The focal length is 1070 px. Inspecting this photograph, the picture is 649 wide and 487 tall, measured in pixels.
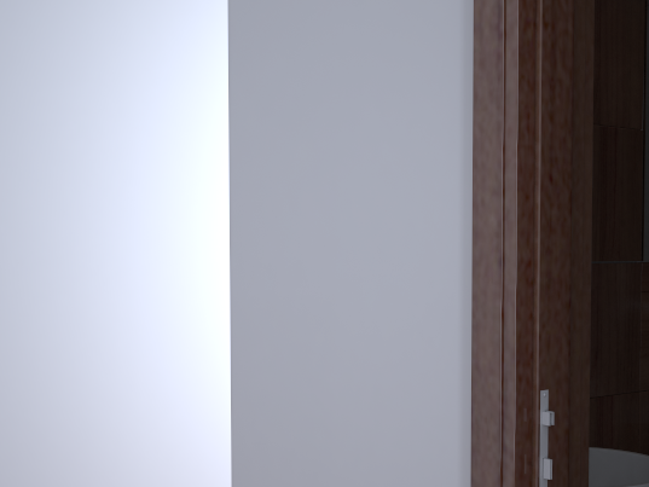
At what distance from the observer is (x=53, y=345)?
3870 millimetres

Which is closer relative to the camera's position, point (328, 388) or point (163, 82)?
point (328, 388)

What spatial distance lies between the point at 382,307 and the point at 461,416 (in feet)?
0.77

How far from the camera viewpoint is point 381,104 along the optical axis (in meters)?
1.66

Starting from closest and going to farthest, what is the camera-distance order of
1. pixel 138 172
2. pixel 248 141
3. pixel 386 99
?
1. pixel 386 99
2. pixel 248 141
3. pixel 138 172

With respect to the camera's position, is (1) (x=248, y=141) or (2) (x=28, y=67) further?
(2) (x=28, y=67)

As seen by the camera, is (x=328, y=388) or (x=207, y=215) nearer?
(x=328, y=388)

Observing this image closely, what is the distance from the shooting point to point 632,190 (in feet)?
8.29

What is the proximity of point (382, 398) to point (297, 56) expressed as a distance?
0.60 m

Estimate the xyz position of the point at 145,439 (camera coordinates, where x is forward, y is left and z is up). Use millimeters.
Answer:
(4061, 664, -733)

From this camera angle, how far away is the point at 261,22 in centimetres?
195

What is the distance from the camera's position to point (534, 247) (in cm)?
137

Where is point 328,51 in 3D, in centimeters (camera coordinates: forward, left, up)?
(178, -1, 31)

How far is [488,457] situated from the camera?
4.55ft

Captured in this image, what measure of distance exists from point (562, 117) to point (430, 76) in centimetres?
25

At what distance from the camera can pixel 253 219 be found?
197 cm

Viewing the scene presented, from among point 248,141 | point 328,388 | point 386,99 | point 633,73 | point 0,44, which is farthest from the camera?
point 0,44

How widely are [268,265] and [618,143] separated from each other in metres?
1.01

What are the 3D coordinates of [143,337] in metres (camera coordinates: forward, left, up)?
(4.06, 0.67, -0.35)

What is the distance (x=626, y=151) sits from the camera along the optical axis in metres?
2.51

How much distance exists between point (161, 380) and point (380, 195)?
2599 mm

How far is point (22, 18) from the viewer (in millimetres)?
3819

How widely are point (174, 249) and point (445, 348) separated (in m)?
2.70
